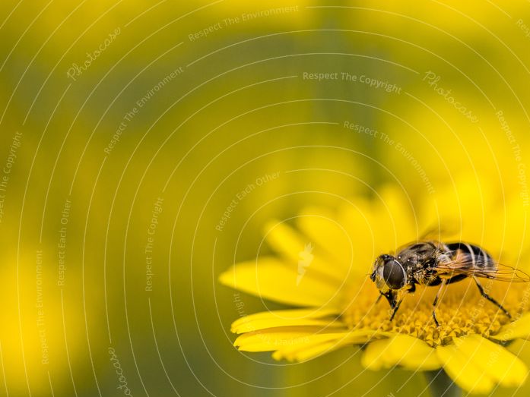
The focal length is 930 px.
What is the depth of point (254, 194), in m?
0.072
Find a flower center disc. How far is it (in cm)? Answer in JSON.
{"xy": [448, 310], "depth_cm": 6.4}
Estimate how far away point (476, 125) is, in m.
0.071
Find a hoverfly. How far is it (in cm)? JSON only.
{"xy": [438, 271], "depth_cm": 6.5}
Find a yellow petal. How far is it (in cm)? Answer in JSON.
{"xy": [293, 339], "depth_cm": 6.4}
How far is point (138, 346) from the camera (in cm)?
7.1
